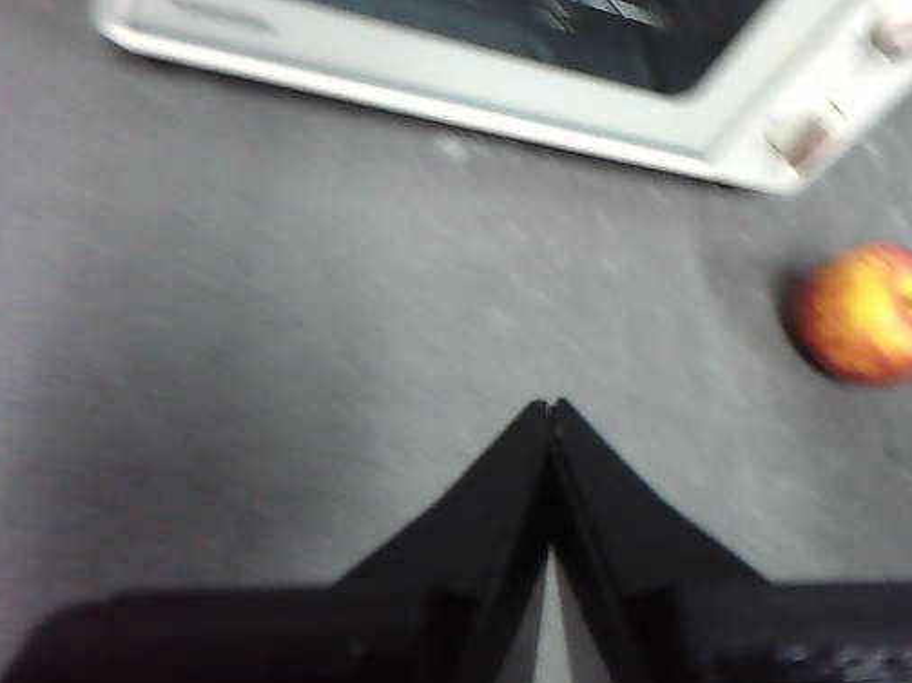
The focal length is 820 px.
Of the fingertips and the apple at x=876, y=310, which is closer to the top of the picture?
The apple at x=876, y=310

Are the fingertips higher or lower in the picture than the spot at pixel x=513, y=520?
Higher

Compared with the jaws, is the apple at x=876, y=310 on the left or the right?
Right

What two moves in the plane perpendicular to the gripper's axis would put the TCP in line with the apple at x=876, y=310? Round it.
Right: 0.17 m, then down: 0.10 m

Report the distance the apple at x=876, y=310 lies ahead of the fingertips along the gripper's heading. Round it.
Approximately 0.27 m

